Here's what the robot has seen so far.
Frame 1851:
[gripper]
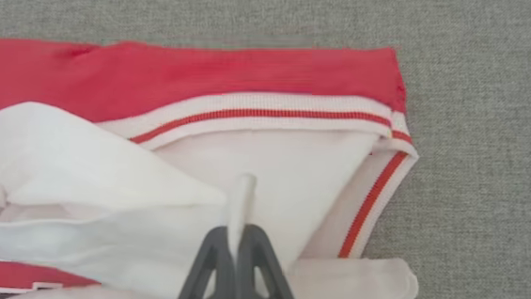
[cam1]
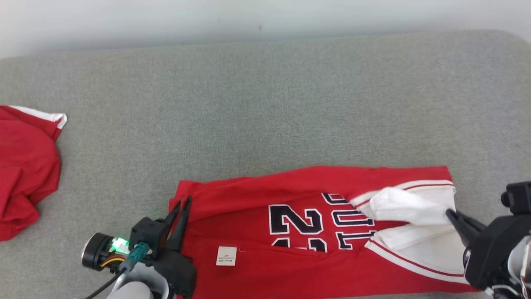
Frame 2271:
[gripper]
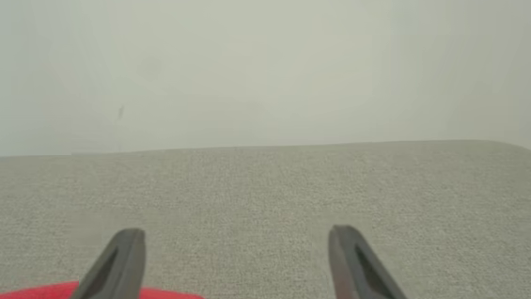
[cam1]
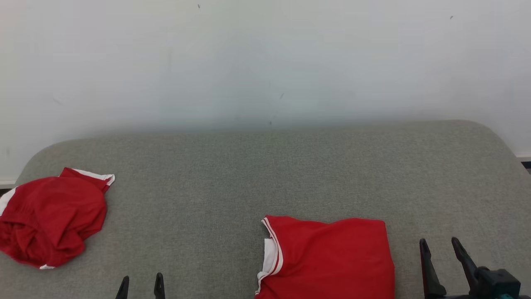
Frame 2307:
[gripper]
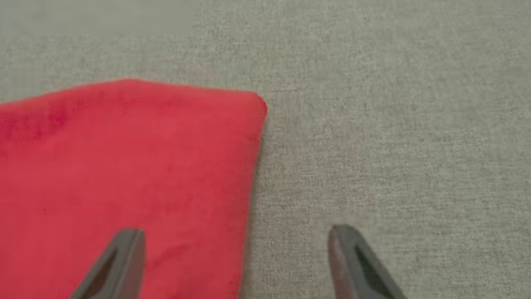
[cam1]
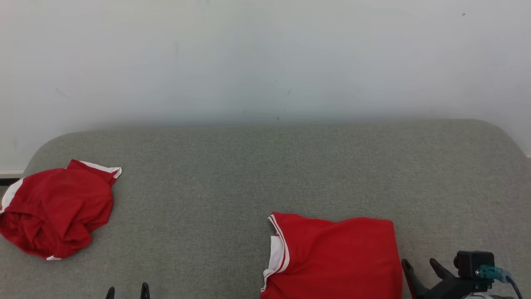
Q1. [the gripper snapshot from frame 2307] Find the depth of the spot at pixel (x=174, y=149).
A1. approx. 19.4 cm

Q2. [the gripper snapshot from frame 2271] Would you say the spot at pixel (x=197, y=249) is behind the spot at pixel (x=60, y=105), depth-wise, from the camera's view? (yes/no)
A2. no

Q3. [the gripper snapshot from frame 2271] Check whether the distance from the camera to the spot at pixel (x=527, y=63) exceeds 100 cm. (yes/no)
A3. no

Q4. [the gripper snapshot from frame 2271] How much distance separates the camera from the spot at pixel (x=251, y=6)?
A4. approx. 60.2 cm

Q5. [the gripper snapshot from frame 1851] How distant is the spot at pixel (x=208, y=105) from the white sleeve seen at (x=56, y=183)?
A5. approx. 5.8 cm

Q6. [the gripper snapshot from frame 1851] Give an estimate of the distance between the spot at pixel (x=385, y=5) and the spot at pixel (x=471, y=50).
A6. approx. 3.9 cm

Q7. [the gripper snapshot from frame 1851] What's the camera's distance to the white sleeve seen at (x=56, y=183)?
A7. approx. 14.2 cm

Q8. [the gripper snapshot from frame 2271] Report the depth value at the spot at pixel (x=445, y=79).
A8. approx. 64.3 cm

